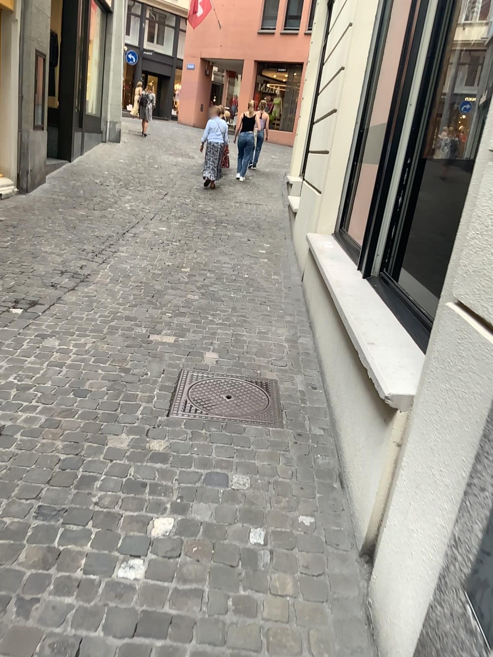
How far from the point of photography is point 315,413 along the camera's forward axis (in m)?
2.97

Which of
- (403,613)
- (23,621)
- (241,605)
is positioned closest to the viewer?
(403,613)

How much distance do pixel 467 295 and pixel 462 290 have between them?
35mm

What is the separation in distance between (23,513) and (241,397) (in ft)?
4.49

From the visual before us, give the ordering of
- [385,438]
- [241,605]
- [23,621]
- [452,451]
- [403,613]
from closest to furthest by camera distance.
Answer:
[452,451], [403,613], [23,621], [241,605], [385,438]

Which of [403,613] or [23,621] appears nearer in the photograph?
[403,613]

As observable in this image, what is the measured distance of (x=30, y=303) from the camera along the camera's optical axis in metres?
4.08

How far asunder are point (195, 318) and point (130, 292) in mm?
716

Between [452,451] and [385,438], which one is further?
[385,438]

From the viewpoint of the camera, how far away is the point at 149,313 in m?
4.16

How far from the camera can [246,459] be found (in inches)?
97.8

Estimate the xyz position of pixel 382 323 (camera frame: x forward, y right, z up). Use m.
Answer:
(2.45, 0.61, -0.01)

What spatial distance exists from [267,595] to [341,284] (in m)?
1.87

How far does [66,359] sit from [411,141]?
7.90ft

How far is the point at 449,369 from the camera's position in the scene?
141cm

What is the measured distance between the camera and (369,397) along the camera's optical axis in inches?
89.9

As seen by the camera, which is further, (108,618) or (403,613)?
(108,618)

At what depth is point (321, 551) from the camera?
1.97m

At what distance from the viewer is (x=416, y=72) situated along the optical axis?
3135mm

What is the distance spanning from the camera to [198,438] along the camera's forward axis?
2.60 m

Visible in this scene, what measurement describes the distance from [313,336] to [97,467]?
2.06 metres

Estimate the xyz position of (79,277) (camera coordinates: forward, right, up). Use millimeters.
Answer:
(4750, -1444, 384)

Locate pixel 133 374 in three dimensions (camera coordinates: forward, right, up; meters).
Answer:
(3.16, -0.65, -0.31)
